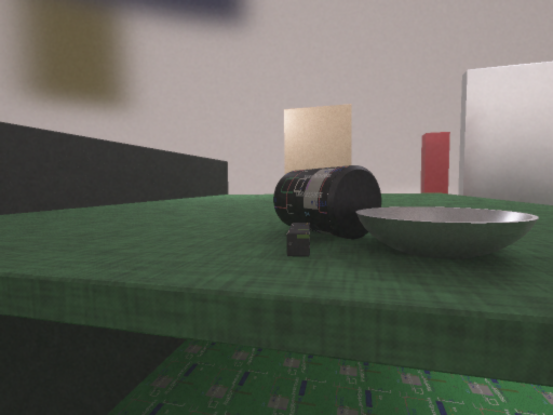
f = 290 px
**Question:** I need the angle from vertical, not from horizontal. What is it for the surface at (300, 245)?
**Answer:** ~0 degrees

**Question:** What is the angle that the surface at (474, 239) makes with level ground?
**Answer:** ~53 degrees

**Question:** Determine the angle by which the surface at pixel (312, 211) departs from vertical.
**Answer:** ~13 degrees

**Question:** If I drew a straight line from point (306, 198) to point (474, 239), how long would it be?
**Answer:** ~15.5 centimetres

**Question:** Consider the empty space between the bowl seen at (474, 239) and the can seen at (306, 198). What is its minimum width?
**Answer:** ~0.6 centimetres

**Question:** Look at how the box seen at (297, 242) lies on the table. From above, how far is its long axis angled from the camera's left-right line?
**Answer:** ~83 degrees

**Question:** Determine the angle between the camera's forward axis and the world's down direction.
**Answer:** ~85 degrees

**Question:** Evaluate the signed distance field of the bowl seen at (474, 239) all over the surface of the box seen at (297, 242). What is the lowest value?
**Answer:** ~4.2 centimetres

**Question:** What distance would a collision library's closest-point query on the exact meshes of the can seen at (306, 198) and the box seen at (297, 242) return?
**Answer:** ~1.0 centimetres

